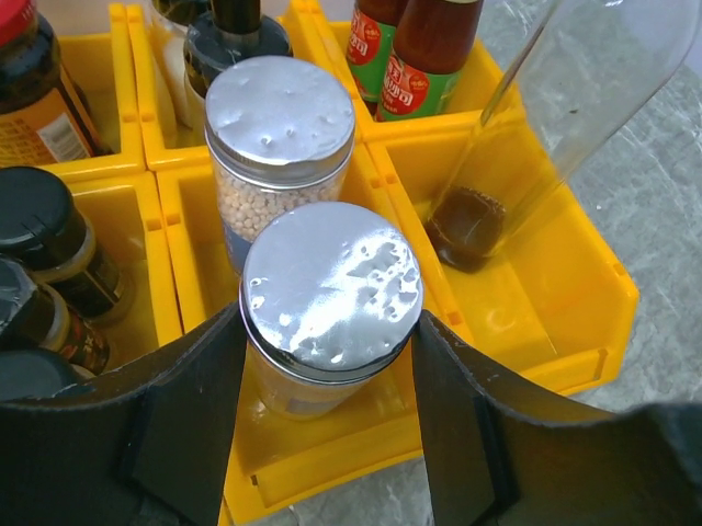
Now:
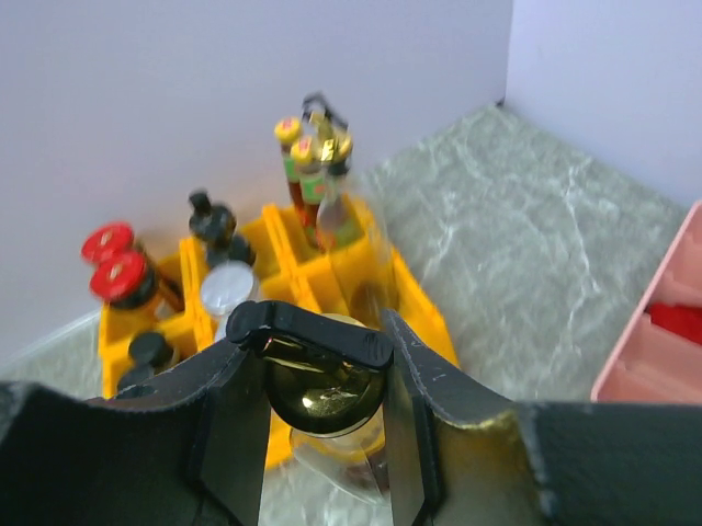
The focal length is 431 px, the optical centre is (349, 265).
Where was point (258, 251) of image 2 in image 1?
hidden
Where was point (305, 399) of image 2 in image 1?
moved
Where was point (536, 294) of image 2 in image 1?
[678, 263]
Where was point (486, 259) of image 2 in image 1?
[609, 195]
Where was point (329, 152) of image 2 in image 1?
out of view
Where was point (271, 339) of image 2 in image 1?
on the gripper
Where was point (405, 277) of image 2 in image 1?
[565, 194]
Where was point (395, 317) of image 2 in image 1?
on the gripper
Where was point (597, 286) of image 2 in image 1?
out of view
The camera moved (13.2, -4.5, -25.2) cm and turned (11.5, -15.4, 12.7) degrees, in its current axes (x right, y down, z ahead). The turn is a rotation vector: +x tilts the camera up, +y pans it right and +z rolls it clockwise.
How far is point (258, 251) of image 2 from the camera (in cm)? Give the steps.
Same point in image 1: hidden, so can't triangulate
Depth by eye ≈ 62.4 cm
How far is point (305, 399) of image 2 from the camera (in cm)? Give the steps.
Same point in image 1: it moved, so can't triangulate
Depth by eye ≈ 12.5 cm
